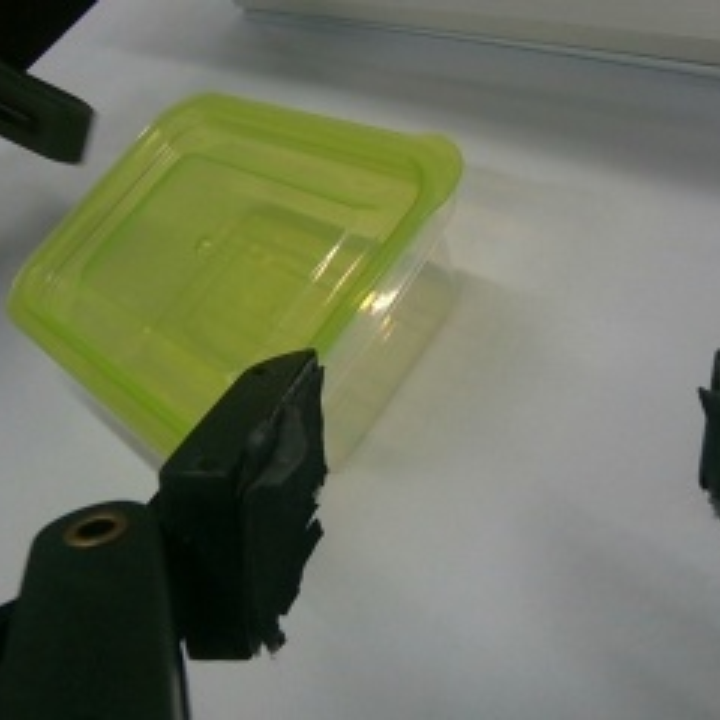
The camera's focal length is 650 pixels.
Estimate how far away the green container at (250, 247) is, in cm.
19.2
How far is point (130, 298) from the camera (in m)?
0.22
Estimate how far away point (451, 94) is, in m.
0.28
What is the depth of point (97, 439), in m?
0.25
